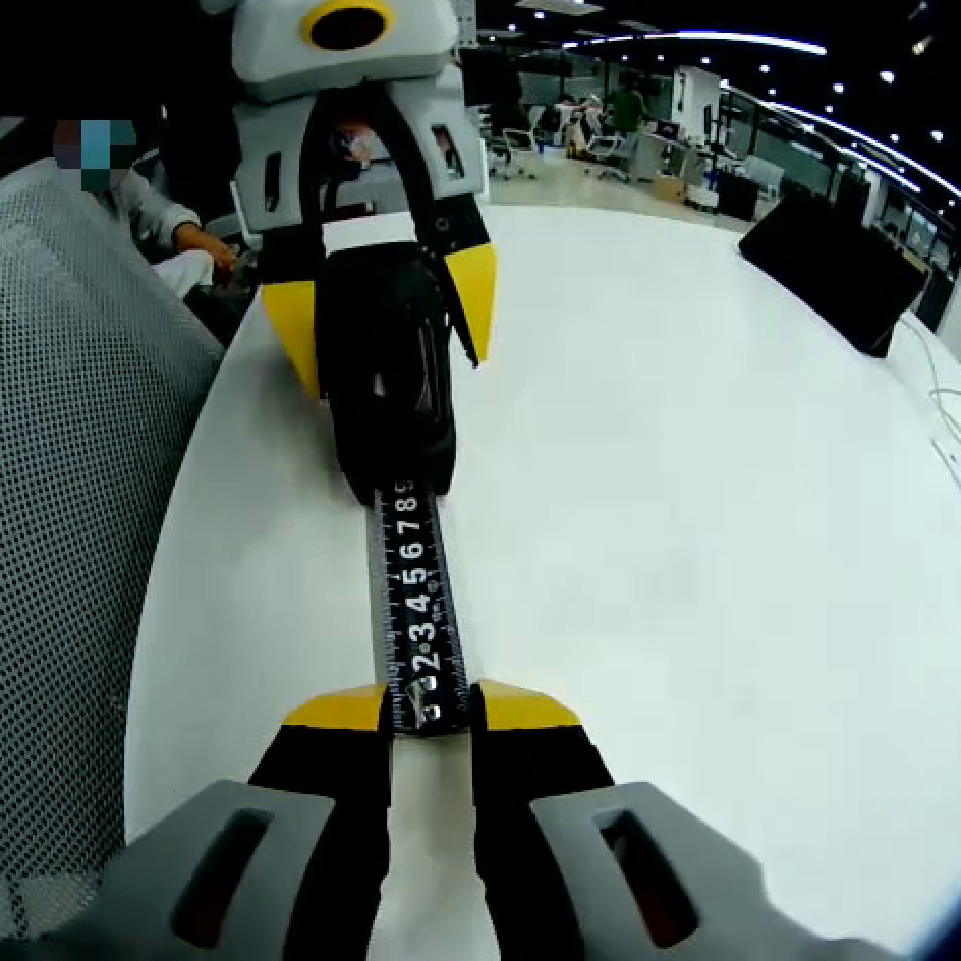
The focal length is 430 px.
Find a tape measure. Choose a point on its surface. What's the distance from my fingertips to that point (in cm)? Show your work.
Where the fingertips would meet: at (432, 682), depth ≈ 12.5 cm
Tape measure: at (418, 624), depth ≈ 13.0 cm
Forward = object depth - fingertip depth = 13.0 - 12.5 = 0.5 cm
Right of the fingertips ≈ -0.4 cm
Down from the fingertips ≈ -1.8 cm
Total distance = √(forward² + right² + down²) = √(0.5² + (-0.4)² + (-1.8)²) = 1.9 cm
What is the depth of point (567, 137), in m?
3.368
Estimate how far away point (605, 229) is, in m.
0.389
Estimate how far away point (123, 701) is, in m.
0.143
